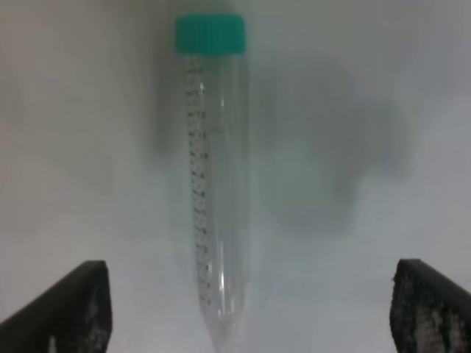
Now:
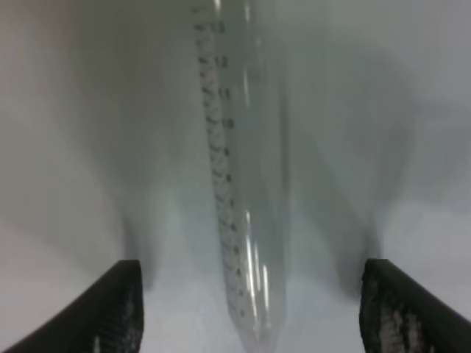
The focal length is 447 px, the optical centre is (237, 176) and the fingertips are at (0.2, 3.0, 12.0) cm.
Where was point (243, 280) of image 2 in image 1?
[211, 274]
